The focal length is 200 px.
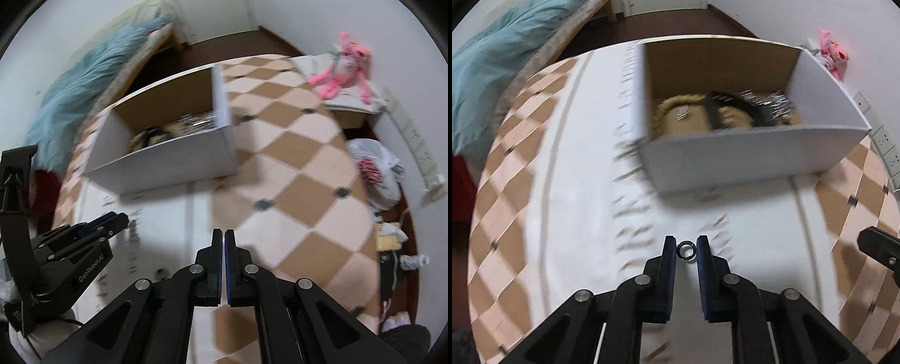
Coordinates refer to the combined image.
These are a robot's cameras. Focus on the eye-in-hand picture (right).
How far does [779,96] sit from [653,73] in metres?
0.148

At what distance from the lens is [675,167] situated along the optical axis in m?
0.116

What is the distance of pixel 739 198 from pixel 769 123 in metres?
0.066

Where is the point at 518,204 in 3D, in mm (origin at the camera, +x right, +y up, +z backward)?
(-165, -21, -155)

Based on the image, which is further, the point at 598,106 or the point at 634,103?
the point at 598,106

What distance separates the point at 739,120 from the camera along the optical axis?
0.595 feet

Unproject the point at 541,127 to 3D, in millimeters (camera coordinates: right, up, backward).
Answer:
(-171, 70, -200)

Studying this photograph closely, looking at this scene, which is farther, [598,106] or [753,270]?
[598,106]

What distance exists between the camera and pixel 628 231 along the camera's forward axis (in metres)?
0.142

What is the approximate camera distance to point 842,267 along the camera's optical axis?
115 mm

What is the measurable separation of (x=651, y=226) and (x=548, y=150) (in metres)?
0.145

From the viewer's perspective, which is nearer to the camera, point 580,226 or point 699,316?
point 699,316

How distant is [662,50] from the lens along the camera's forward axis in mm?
152

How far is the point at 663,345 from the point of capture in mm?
103

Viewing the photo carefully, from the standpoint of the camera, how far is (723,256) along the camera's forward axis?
0.430ft

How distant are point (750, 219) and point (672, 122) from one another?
0.113m

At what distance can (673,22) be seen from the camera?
1.364 metres
